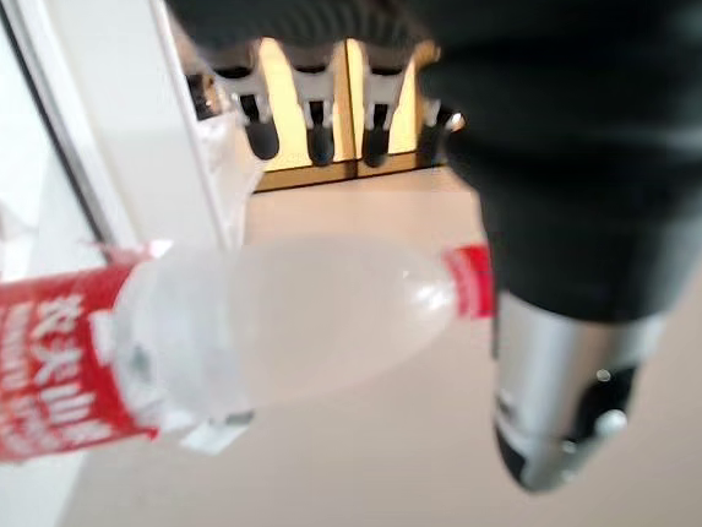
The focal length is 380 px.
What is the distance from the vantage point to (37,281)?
0.362 ft

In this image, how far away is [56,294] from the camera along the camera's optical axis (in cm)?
10.4

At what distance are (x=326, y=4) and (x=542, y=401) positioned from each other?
80mm

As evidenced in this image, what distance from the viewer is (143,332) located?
9.6 centimetres

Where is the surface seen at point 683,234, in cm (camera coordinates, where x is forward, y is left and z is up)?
(5.0, -4.4, 0.4)

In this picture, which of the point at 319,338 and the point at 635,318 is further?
the point at 319,338

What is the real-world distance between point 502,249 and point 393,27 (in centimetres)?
4.7

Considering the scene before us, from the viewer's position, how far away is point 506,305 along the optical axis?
7.0cm

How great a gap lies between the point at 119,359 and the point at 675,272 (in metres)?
0.114

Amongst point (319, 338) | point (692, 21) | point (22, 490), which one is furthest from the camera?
point (22, 490)

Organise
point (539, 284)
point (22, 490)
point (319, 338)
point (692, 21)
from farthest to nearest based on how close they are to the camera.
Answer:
point (22, 490), point (319, 338), point (539, 284), point (692, 21)

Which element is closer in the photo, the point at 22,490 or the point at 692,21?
the point at 692,21

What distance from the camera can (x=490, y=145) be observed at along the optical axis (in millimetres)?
57

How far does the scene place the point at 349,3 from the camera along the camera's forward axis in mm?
63

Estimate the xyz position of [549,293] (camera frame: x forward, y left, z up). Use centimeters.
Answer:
(6.1, -3.2, -0.5)

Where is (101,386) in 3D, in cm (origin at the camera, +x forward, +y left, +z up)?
(9.6, 6.1, -3.0)

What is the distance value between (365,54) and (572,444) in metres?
0.139

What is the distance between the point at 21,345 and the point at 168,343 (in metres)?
0.035

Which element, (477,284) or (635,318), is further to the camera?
(477,284)

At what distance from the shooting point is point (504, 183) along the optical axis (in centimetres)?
5.6

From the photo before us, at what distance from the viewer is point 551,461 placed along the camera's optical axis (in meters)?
0.077

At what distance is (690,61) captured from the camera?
4.0 cm
